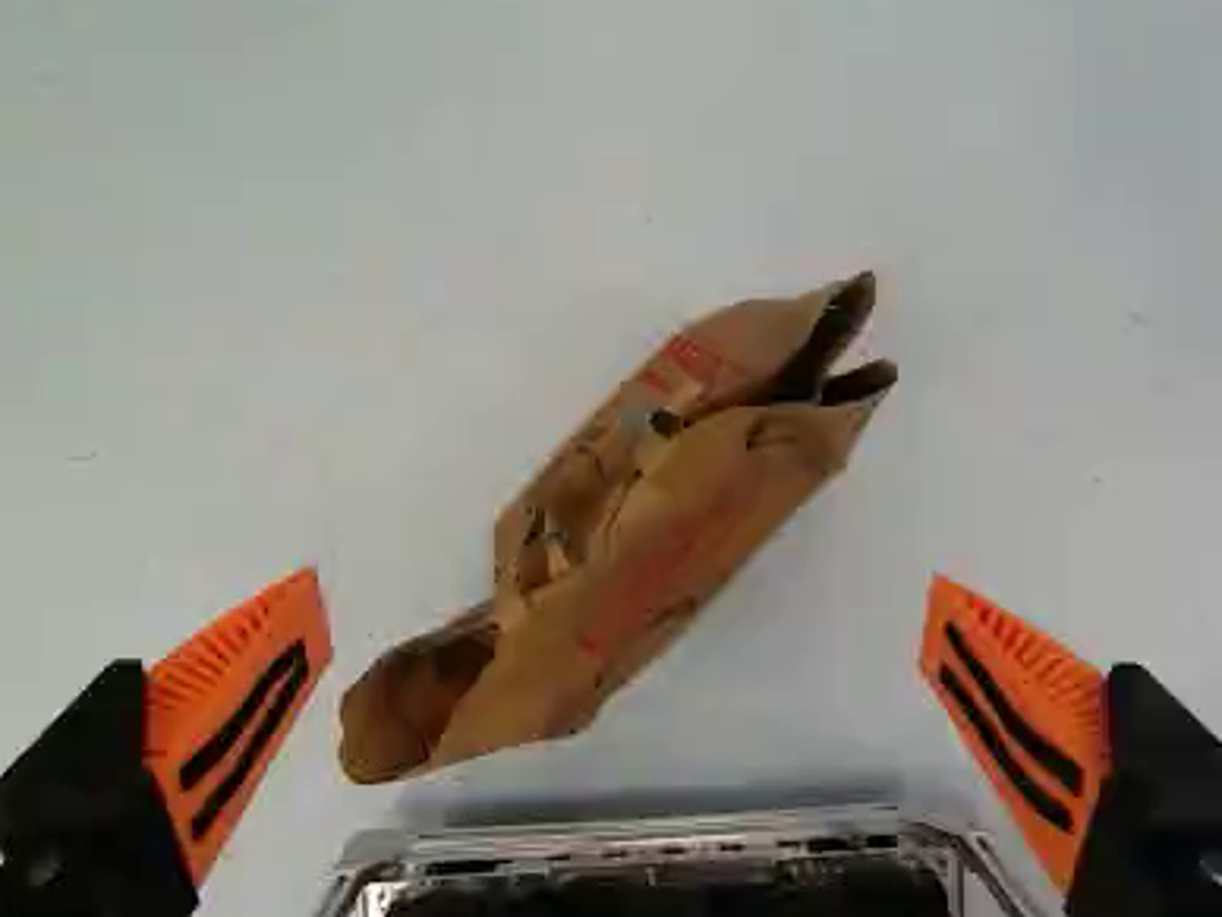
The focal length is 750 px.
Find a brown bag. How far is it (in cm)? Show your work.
Pixel: (710, 445)
Opposite edges: (382, 781), (872, 281)
Apparent span = √((872 − 382)² + (781 − 281)²) = 700 px
Real span ≈ 37.9 cm
Distance from the camera = focal length × real span ÷ apparent span = 750 × 37.9 ÷ 700 = 40.6 cm
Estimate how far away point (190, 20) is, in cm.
68.0
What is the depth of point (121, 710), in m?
0.127
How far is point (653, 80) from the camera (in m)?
0.684
